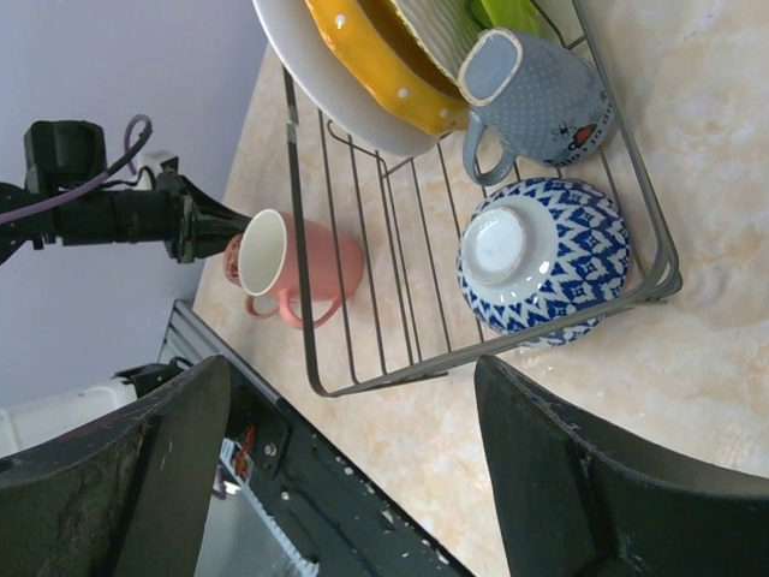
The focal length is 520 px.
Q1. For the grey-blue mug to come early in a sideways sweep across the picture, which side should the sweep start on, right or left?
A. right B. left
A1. A.

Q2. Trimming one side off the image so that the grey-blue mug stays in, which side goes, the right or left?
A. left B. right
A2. A.

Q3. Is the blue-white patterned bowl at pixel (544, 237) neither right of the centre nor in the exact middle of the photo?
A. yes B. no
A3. B.

